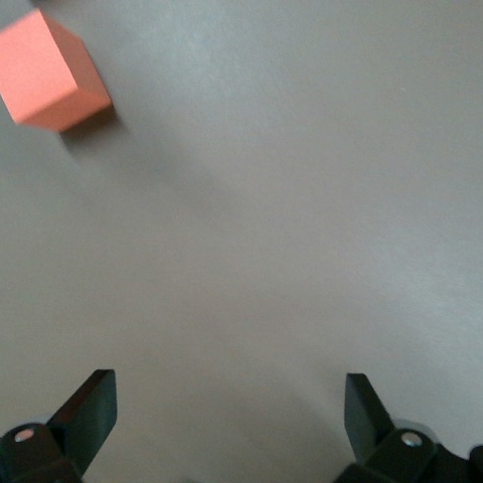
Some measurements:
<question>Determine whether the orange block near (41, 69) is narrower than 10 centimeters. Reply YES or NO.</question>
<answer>YES</answer>
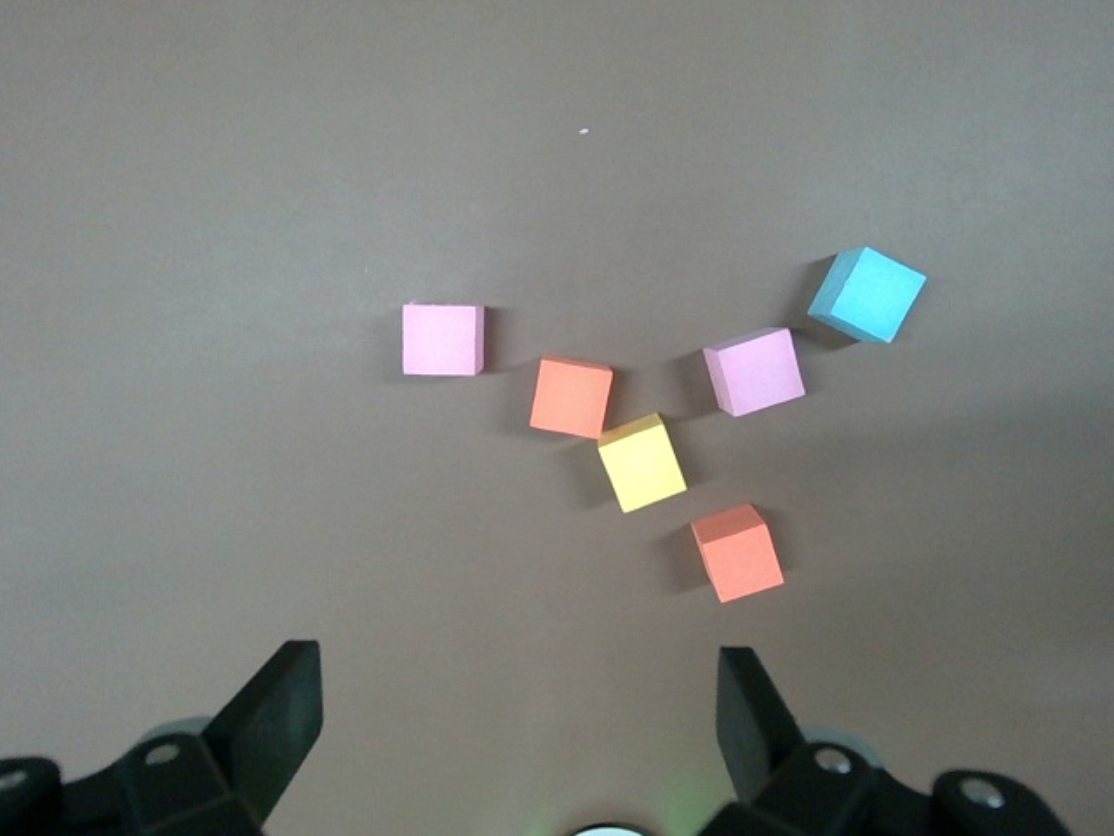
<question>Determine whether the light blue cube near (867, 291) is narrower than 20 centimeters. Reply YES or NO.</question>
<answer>YES</answer>
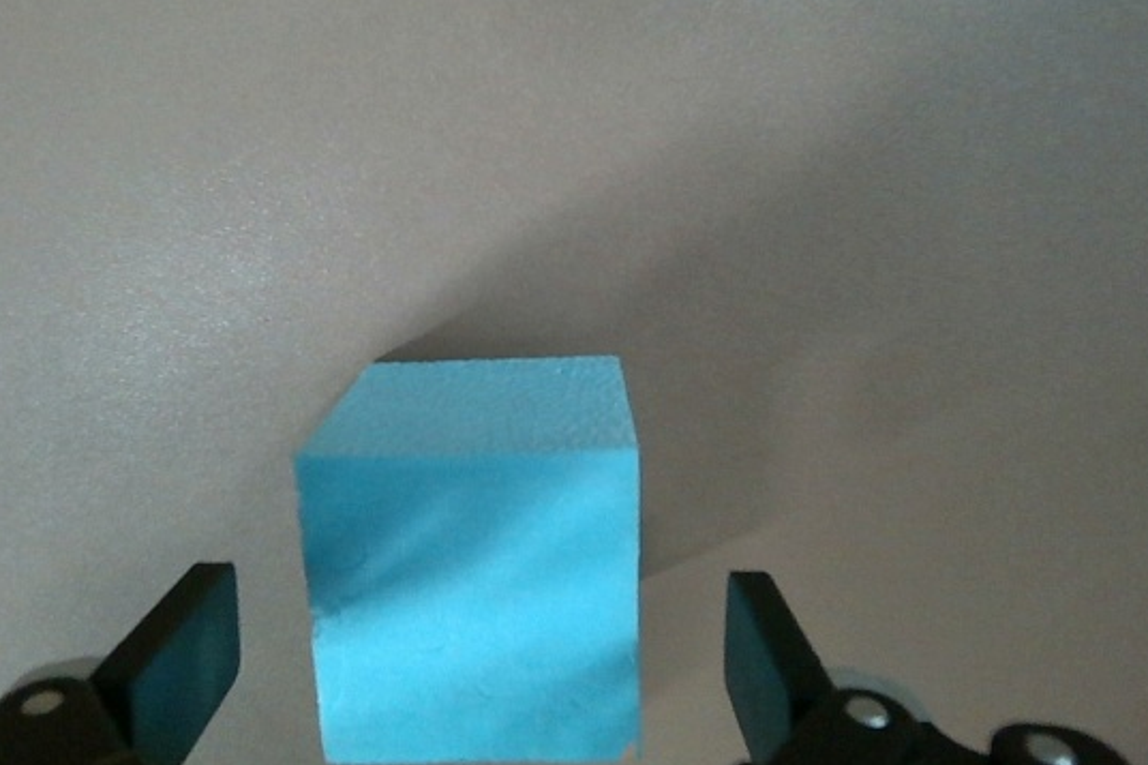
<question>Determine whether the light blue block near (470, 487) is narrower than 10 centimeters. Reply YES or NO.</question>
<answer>YES</answer>
